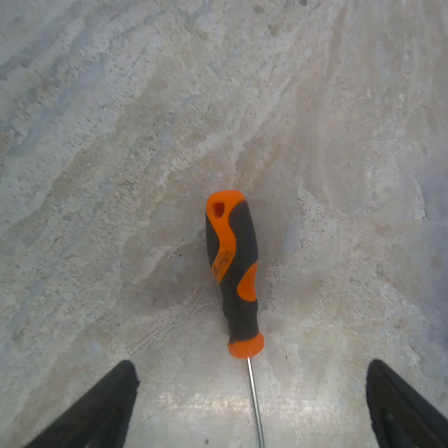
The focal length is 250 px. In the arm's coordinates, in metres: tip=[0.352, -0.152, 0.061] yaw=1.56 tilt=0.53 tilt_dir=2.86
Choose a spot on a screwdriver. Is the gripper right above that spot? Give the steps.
Screwdriver: at (231, 237)
Spot straight below the gripper: (239, 338)
Gap right in the picture: about -0.005 m
Gap up in the picture: about 0.048 m
Picture right, in the arm's axes = (cos(yaw), sin(yaw)) = (cos(1.56), sin(1.56)) = (0.011, 1.000)
Picture up, in the arm's axes = (-sin(yaw), cos(yaw)) = (-1.000, 0.011)
Move = gap right * picture right + gap up * picture up = -0.005 * (0.011, 1.000) + 0.048 * (-1.000, 0.011) = (-0.048, -0.004) m
Target = tip + move = (0.352, -0.152) + (-0.048, -0.004) = (0.304, -0.156) m
Distance to move = sqrt((-0.048)^2 + (-0.004)^2) = 0.048 m
Lined up (within 0.02 m)? 0.048 >= 0.02, so no
